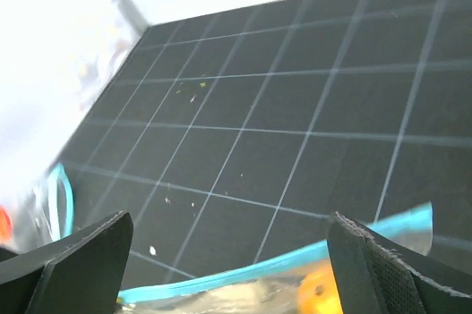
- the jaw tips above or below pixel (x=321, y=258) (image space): above
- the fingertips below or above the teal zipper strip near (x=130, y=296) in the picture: above
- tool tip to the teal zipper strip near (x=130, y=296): 11 cm
